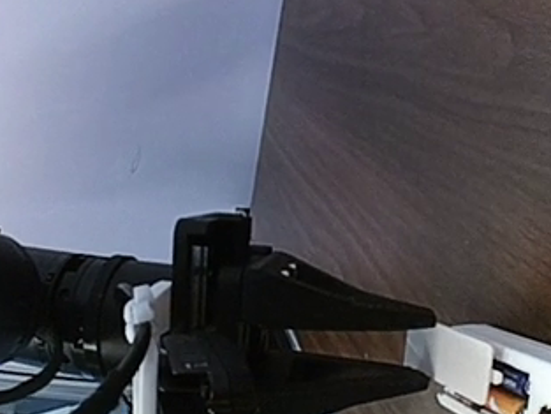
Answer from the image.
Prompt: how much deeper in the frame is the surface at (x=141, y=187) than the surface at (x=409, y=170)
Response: 0.402 m

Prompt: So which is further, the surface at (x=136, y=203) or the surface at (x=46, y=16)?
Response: The surface at (x=136, y=203)

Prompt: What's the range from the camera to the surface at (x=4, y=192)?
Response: 0.703 m

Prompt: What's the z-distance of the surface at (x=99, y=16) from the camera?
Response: 0.649 m

